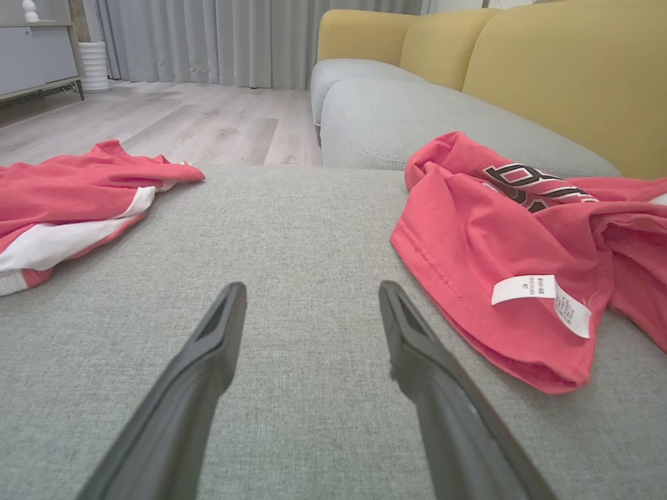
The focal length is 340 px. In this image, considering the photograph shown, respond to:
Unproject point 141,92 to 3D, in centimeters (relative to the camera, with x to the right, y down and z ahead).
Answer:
(-163.2, -135.1, 281.8)

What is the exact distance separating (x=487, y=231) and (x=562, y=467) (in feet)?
0.503

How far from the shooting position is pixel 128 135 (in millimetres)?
1741

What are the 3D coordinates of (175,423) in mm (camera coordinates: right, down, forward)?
(-29, 32, 60)

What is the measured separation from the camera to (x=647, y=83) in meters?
0.720

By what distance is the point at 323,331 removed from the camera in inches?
7.60

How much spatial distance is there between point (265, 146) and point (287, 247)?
162.9 cm

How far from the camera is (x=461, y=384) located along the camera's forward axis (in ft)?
0.230

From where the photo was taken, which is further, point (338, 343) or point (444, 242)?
point (444, 242)

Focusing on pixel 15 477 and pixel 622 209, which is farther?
pixel 622 209

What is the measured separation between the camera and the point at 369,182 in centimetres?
38.8

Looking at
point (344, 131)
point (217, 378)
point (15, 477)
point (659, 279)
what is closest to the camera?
point (217, 378)

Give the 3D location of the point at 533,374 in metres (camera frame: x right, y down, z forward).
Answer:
(0.100, 0.062, 0.170)

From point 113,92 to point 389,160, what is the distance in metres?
3.120

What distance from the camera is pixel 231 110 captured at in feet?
7.978

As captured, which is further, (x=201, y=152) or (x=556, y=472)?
(x=201, y=152)

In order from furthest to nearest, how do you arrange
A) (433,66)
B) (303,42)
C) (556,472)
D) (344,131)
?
(303,42) → (433,66) → (344,131) → (556,472)

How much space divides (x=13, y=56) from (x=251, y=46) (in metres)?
2.018

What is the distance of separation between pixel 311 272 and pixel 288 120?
7.287 ft

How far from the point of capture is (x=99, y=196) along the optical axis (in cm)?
24.3

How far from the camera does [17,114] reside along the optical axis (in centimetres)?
198.3

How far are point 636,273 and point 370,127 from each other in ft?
2.084

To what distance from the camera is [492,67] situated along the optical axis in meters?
1.339
